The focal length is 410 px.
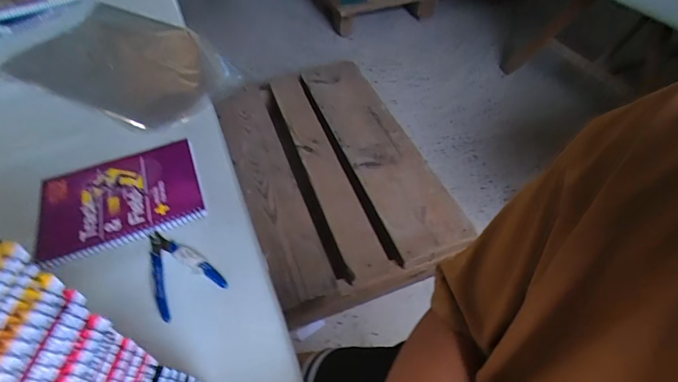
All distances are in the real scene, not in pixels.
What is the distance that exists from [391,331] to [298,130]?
78.7 centimetres

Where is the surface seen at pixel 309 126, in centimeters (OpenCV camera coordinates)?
(-11.0, -24.4, 155.3)

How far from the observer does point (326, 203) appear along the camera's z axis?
1.398m

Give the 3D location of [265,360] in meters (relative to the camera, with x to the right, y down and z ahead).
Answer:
(-0.072, 0.165, 0.401)

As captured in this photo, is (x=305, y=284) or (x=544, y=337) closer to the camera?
(x=544, y=337)

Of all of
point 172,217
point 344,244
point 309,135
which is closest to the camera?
point 172,217

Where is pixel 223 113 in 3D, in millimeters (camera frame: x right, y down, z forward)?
(-454, -305, 1629)

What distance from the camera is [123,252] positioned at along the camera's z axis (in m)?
0.479

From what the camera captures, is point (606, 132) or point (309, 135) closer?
point (606, 132)

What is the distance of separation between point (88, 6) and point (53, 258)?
61.9cm

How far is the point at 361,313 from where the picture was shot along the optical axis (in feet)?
4.172

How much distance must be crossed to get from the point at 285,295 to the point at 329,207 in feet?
1.207

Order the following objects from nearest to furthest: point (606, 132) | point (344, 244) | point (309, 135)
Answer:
point (606, 132) → point (344, 244) → point (309, 135)

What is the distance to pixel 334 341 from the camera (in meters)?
1.233

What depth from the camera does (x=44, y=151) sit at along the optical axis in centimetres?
64.1

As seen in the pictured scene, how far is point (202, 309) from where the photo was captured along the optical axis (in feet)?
1.407

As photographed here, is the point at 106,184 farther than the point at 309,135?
No

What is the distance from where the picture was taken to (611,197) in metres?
0.213

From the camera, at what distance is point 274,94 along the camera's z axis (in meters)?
1.716

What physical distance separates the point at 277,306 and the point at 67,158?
42.9cm

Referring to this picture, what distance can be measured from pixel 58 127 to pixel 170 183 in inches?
10.30

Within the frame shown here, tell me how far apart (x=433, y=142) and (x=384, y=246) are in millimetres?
696

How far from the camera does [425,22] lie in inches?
92.40
